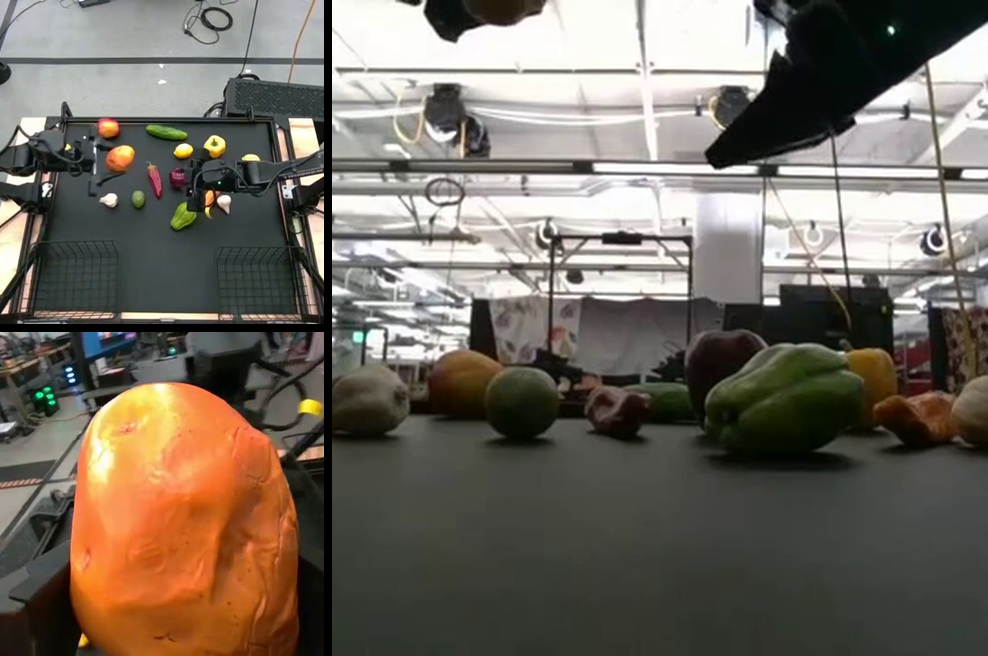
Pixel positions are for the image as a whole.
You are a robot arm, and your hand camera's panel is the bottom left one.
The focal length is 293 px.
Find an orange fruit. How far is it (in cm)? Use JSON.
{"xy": [179, 520], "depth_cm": 6.5}
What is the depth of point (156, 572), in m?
0.065
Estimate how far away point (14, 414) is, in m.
5.047
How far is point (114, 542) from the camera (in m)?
0.067
